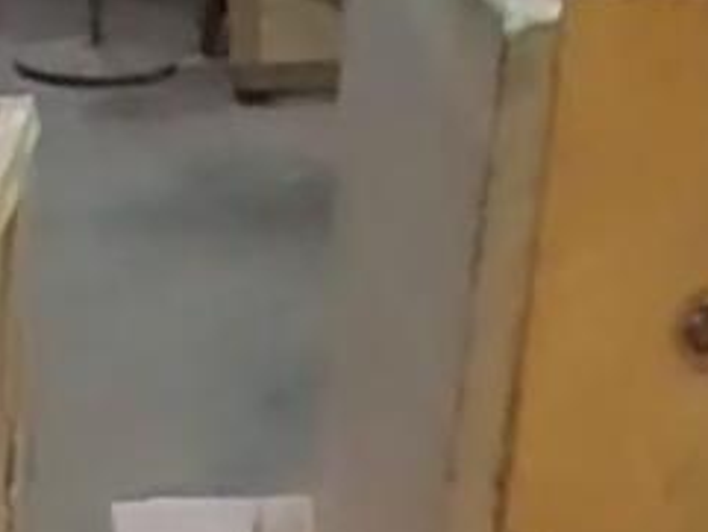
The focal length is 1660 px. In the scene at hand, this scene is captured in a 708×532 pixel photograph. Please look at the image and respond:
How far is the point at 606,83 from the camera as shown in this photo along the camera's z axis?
0.47 meters

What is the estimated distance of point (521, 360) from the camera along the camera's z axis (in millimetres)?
505

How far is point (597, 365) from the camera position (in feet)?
1.67

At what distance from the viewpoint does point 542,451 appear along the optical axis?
0.52 m

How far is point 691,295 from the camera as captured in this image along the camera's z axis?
0.51 m

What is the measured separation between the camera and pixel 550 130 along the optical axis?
18.80 inches

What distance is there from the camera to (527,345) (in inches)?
19.76

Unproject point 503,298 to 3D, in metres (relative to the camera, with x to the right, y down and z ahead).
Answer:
(0.044, 0.010, 0.497)

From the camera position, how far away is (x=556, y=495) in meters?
0.53

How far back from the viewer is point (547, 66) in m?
0.49

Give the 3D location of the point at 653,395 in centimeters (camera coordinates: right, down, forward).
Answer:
(9.2, 4.0, 51.7)

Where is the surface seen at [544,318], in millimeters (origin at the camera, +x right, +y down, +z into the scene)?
(56, 16, 498)
